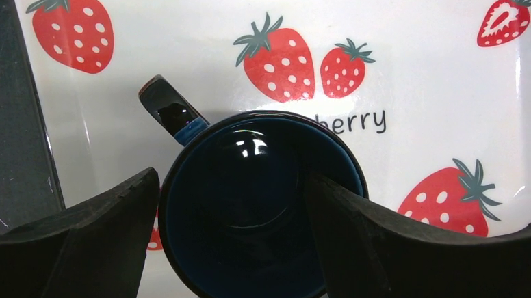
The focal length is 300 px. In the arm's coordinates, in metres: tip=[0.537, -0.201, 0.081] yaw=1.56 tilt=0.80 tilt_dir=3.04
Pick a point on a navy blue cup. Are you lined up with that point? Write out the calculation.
Navy blue cup: pixel (235, 231)
Spot straight below the gripper: (230, 176)
Offset right in the picture ≈ 0.001 m
Offset up in the picture ≈ -0.028 m
Picture right, in the arm's axes = (cos(yaw), sin(yaw)) = (cos(1.56), sin(1.56)) = (0.011, 1.000)
Picture up, in the arm's axes = (-sin(yaw), cos(yaw)) = (-1.000, 0.011)
Move = offset right × picture right + offset up × picture up = 0.001 × (0.011, 1.000) + (-0.028) × (-1.000, 0.011) = (0.028, 0.001) m
Target = tip + move = (0.537, -0.201) + (0.028, 0.001) = (0.565, -0.200) m
Distance to move = √(0.028² + 0.001²) = 0.028 m
Lined up (within 0.02 m)? 0.028 ≥ 0.02, so no
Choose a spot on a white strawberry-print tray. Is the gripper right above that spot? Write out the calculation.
White strawberry-print tray: pixel (386, 55)
Spot straight below the gripper: (230, 176)
Offset right in the picture ≈ 0.113 m
Offset up in the picture ≈ 0.074 m
Picture right, in the arm's axes = (cos(yaw), sin(yaw)) = (cos(1.56), sin(1.56)) = (0.011, 1.000)
Picture up, in the arm's axes = (-sin(yaw), cos(yaw)) = (-1.000, 0.011)
Move = offset right × picture right + offset up × picture up = 0.113 × (0.011, 1.000) + 0.074 × (-1.000, 0.011) = (-0.073, 0.114) m
Target = tip + move = (0.537, -0.201) + (-0.073, 0.114) = (0.464, -0.087) m
Distance to move = √((-0.073)² + 0.114²) = 0.135 m
Lined up (within 0.02 m)? 0.135 ≥ 0.02, so no
